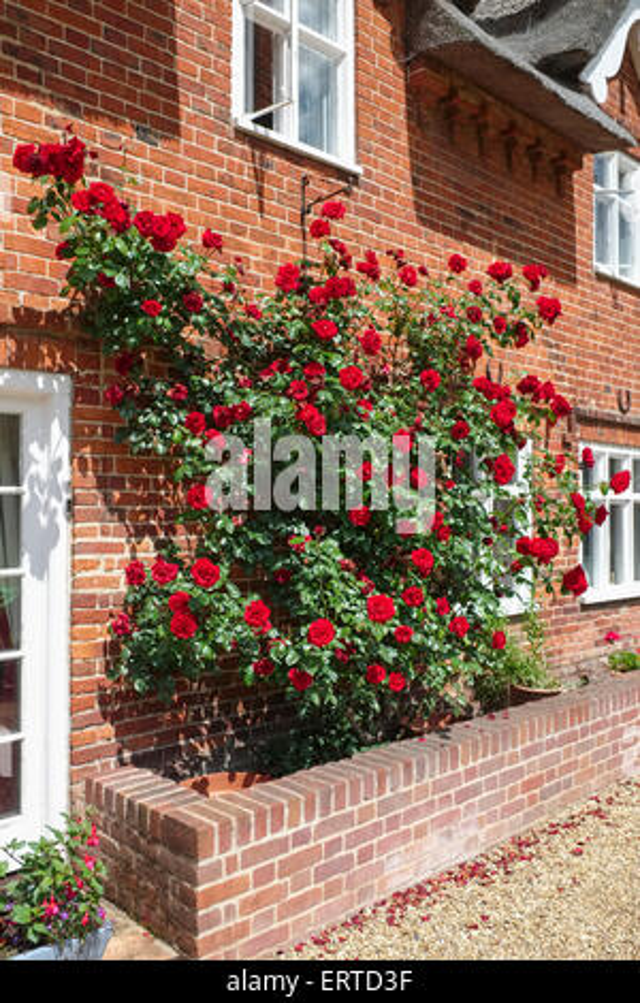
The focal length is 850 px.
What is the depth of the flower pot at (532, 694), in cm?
627.3
